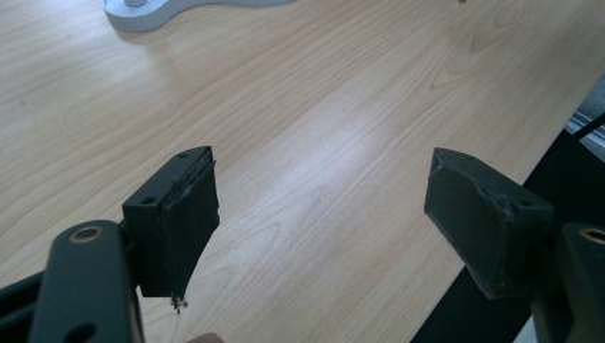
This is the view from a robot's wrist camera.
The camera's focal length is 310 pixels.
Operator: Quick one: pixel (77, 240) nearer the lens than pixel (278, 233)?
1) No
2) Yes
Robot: 2
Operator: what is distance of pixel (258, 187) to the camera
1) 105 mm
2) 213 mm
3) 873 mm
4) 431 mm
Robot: 2
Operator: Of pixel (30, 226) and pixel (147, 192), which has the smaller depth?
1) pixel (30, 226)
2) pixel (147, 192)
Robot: 2
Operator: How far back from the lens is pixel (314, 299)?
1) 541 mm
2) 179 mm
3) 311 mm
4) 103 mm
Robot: 2
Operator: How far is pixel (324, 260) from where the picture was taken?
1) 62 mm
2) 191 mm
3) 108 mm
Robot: 2
